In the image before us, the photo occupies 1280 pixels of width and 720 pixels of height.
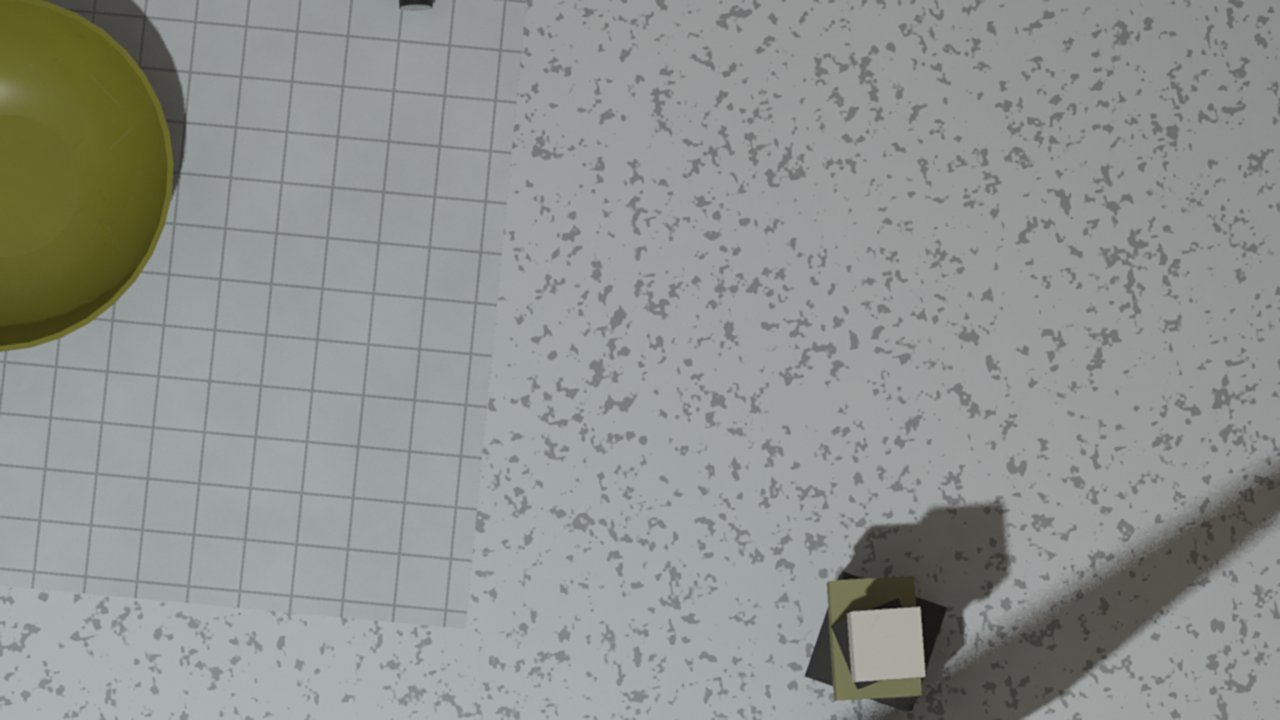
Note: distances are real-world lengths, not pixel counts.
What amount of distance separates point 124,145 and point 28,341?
12.2 centimetres

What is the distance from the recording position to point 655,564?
7.038 feet

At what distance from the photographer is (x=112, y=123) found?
215.0 cm

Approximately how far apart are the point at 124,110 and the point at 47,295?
106mm

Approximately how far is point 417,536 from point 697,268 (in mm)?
206

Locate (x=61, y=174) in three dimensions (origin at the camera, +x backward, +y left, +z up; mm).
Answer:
(-2159, 307, 99)

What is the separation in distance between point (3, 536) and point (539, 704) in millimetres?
297

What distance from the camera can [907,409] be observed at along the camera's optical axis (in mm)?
2153

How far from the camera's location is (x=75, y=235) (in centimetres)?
215.5

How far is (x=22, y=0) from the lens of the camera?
6.940 ft

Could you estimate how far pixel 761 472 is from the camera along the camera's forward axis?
7.053 feet

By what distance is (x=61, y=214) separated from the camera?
7.075ft

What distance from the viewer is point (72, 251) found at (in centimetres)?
215.3

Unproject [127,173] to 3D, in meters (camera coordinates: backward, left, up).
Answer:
(-2.148, 0.271, 0.099)
